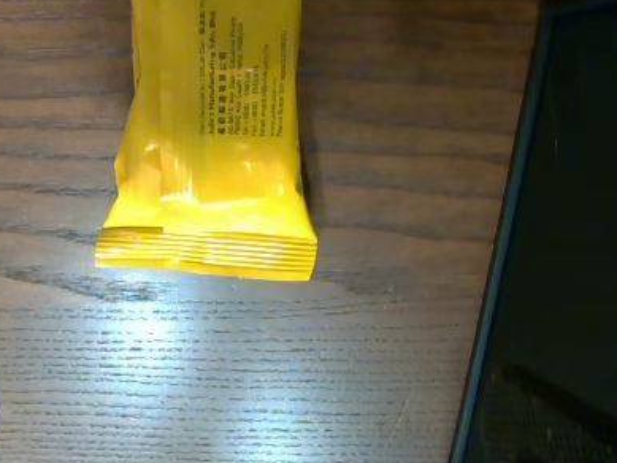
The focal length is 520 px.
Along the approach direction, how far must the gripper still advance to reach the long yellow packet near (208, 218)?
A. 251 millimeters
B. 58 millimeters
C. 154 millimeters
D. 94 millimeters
B
